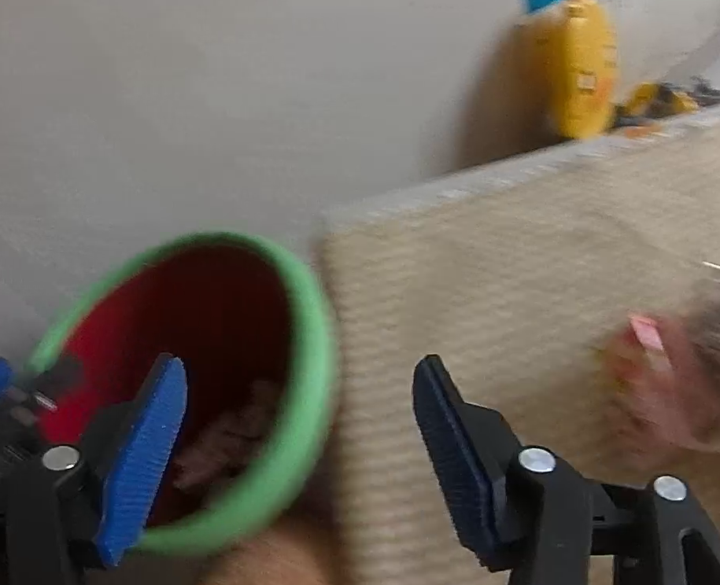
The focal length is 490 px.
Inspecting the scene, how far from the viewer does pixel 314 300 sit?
0.29m

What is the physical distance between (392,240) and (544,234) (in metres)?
0.11

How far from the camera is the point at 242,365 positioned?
47.1 centimetres

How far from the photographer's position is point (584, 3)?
0.53m

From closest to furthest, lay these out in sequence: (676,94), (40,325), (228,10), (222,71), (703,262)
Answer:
(703,262), (228,10), (222,71), (40,325), (676,94)

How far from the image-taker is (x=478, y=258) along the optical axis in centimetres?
31.9

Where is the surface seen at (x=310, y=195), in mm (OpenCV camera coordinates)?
(-61, -120, 591)

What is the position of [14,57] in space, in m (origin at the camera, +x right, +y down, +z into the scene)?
(-0.293, -0.199, 0.300)

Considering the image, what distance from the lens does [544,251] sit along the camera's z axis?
12.14 inches

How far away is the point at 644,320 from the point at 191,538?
267 millimetres

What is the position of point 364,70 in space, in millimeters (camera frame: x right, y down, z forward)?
(10, -250, 509)

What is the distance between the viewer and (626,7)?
2.214 ft

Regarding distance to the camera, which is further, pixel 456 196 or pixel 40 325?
pixel 40 325

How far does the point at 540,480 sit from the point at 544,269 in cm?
24.7

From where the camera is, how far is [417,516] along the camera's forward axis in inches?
9.35

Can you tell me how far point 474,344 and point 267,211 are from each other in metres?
0.36

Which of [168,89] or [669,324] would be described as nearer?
[669,324]

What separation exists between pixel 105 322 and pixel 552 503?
0.40 meters

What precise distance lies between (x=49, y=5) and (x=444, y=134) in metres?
0.52

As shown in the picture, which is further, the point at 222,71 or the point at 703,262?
the point at 222,71

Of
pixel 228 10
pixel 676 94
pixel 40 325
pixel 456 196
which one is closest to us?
pixel 456 196

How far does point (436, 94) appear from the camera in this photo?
58.7 centimetres

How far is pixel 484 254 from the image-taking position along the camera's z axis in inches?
12.59
